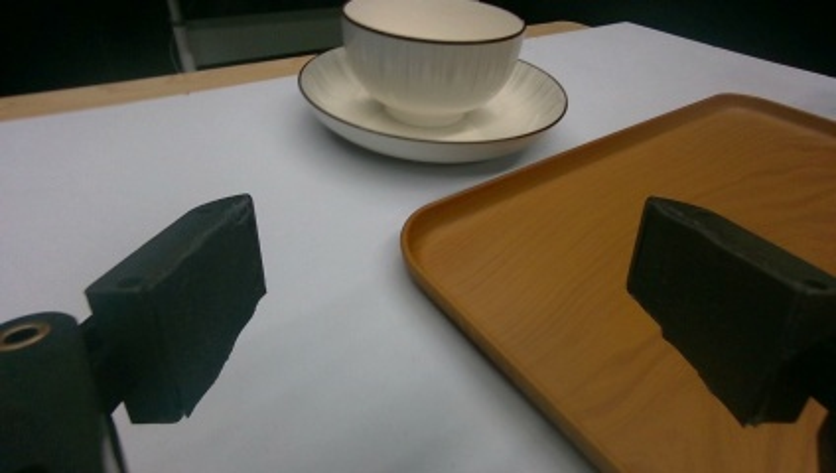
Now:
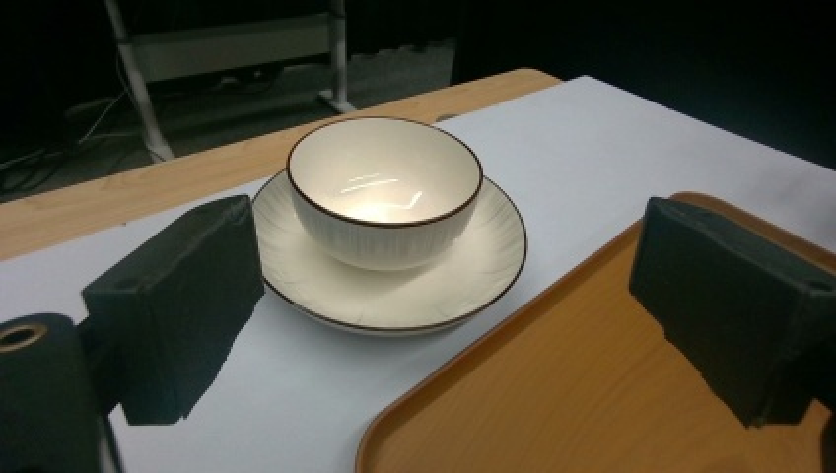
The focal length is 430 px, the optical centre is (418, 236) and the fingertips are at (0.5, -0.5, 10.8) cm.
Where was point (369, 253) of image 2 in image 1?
[417, 78]
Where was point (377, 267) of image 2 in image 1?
[423, 109]
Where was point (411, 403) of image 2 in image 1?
[453, 205]
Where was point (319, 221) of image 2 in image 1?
[371, 47]
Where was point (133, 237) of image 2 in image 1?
[195, 103]
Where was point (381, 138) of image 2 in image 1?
[428, 0]
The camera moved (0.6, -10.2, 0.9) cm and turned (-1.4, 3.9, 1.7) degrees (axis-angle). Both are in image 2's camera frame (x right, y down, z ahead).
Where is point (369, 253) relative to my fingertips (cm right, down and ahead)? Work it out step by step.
In image 1: (417, 78)
Lens distortion: small
Without the rotation = (417, 78) rotated by (1.4, -3.9, -1.7) degrees = (383, 66)
Disparity in y = 66 - 253 = -187 px
Pixels from centre = 66 - 236 = -170 px
Depth = (focal length × move down - pixels from centre × move ahead) / disparity = (430 × (-10.2) - (-170) × 0.9) / (-187) = (-4386 - (-153)) / (-187) = -4233 / (-187) = 22.6 cm
Right of the camera = (x - centre x) × depth / focal length = (369 - 418) × 22.6 / 430 = -2.6 cm
Down from the camera = (y - centre y) × depth / focal length = (253 - 236) × 22.6 / 430 = 0.9 cm
From the fingertips = (right, down, depth) - fingertips = (-2.6, 0.9, 22.6) - (0.5, -0.5, 10.8) = (-3.1, 1.4, 11.8) cm
If I closed now, would that point be between the fingertips? no
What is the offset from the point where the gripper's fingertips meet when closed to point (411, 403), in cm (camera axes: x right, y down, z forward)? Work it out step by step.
In image 1: (453, 205)
Lens distortion: small
Without the rotation = (453, 205) rotated by (1.4, -3.9, -1.7) degrees = (423, 194)
Disparity in y = 194 - 403 = -209 px
Pixels from centre = 194 - 236 = -42 px
Depth = (focal length × move down - pixels from centre × move ahead) / disparity = (430 × (-10.2) - (-42) × 0.9) / (-209) = (-4386 - (-37.8)) / (-209) = -4348.2 / (-209) = 20.8 cm
Right of the camera = (x - centre x) × depth / focal length = (411 - 418) × 20.8 / 430 = -0.3 cm
Down from the camera = (y - centre y) × depth / focal length = (403 - 236) × 20.8 / 430 = 8.1 cm
From the fingertips = (right, down, depth) - fingertips = (-0.3, 8.1, 20.8) - (0.5, -0.5, 10.8) = (-0.8, 8.6, 10.0) cm
If I closed now, would that point be between the fingertips? no
